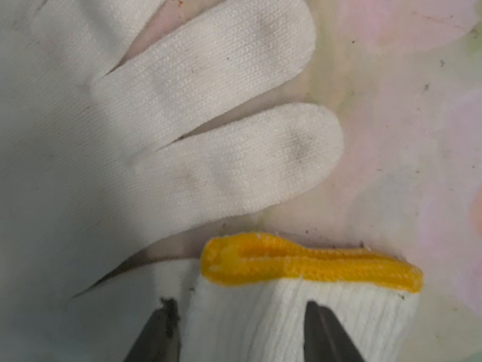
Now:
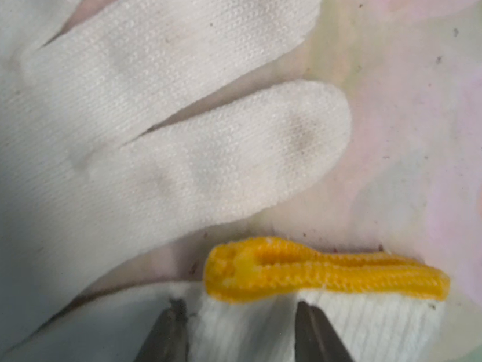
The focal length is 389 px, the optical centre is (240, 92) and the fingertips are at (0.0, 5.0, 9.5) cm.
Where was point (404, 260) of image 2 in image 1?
[382, 256]
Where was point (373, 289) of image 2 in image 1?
[346, 279]
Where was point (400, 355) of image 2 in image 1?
[376, 339]
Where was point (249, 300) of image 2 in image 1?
[235, 284]
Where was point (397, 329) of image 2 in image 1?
[372, 316]
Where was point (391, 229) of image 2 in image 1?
[386, 233]
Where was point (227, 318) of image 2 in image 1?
[219, 297]
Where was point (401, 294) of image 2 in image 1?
[375, 285]
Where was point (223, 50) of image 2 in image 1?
[236, 78]
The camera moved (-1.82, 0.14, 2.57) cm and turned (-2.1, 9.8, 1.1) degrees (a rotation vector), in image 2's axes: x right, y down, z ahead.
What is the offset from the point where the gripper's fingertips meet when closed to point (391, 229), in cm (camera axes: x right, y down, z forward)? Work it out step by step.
Same point in image 1: (386, 233)
Lens distortion: small
Without the rotation = (386, 233) rotated by (2.1, -9.8, -1.1) degrees = (315, 209)
Disparity in x = 315 - 391 = -76 px
Pixels from centre = 315 - 240 = 75 px
Depth = (focal length * move right - pixels from centre * move ahead) / disparity = (389 * (-1.82) - 75 * 2.57) / (-76) = (-707.98 - 192.75) / (-76) = -900.73 / (-76) = 11.9 cm
Right of the camera ≈ 4.6 cm
Down from the camera ≈ 3.9 cm
From the fingertips = (right, down, depth) - fingertips = (4.6, 3.9, 11.9) - (0.0, 5.0, 9.5) = (4.6, -1.1, 2.4) cm
Would the fingertips close on that exact spot? no
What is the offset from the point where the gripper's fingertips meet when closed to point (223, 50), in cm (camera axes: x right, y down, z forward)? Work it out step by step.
Same point in image 1: (236, 78)
Lens distortion: small
Without the rotation = (236, 78) rotated by (2.1, -9.8, -1.1) degrees = (168, 64)
Disparity in x = 168 - 223 = -55 px
Pixels from centre = 168 - 240 = -72 px
Depth = (focal length * move right - pixels from centre * move ahead) / disparity = (389 * (-1.82) - (-72) * 2.57) / (-55) = (-707.98 - (-185.04)) / (-55) = -522.94 / (-55) = 9.5 cm
Right of the camera = (x - centre x) * depth / focal length = (223 - 240) * 9.5 / 389 = -0.4 cm
Down from the camera = (y - centre y) * depth / focal length = (50 - 92) * 9.5 / 389 = -1.0 cm
From the fingertips = (right, down, depth) - fingertips = (-0.4, -1.0, 9.5) - (0.0, 5.0, 9.5) = (-0.4, -6.0, 0.0) cm
Would the fingertips close on that exact spot? no
